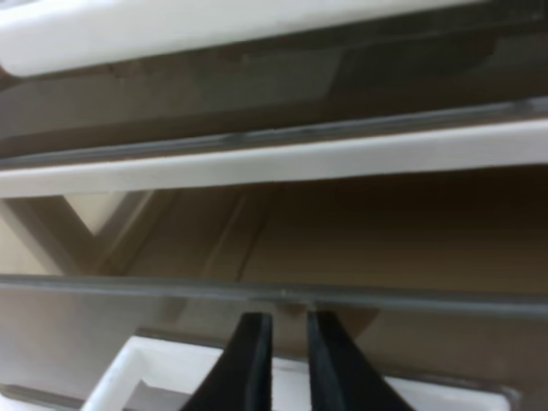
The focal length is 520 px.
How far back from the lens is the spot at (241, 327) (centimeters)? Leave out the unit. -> 10.7
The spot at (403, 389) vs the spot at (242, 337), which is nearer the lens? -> spot at (242, 337)
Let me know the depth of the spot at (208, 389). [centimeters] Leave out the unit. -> 8.5
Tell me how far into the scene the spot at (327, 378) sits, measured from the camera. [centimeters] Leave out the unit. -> 9.3
